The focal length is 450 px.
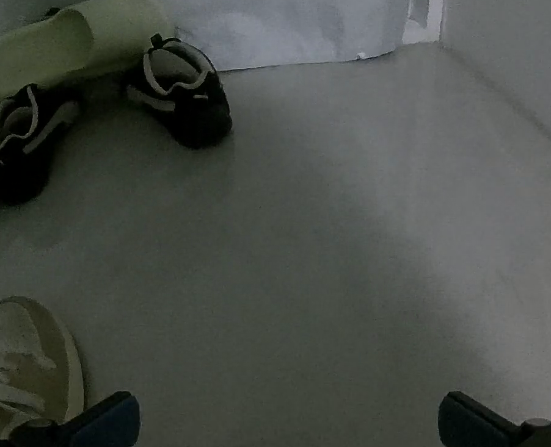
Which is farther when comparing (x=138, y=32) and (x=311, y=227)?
(x=138, y=32)

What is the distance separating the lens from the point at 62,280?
36.3 cm

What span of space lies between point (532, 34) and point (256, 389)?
19.20 inches

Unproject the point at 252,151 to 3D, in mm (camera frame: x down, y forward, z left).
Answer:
(-74, 467, 24)

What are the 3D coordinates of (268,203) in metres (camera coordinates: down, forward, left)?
(-0.017, 0.404, 0.006)

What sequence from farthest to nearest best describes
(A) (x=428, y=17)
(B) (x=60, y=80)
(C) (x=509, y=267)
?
(A) (x=428, y=17) → (B) (x=60, y=80) → (C) (x=509, y=267)

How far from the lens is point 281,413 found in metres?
0.262

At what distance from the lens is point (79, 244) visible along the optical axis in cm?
39.3

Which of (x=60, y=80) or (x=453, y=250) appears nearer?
(x=453, y=250)

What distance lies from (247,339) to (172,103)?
261 millimetres

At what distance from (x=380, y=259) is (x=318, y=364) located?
0.338ft

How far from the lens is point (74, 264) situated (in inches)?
14.73

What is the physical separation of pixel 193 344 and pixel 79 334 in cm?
9.5

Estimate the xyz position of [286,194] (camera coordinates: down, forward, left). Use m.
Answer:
(-0.027, 0.413, -0.009)

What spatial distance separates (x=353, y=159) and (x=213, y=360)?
24.5 centimetres

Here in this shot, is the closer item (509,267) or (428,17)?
(509,267)

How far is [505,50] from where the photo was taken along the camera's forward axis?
19.95 inches

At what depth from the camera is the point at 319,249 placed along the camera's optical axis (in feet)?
1.174

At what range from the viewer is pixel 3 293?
1.180ft

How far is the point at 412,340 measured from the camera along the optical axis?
0.951 ft

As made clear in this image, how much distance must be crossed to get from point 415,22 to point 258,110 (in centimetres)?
31.5

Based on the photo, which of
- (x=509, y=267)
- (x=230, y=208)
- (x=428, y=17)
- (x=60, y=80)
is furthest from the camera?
(x=428, y=17)

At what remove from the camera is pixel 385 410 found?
0.256 metres
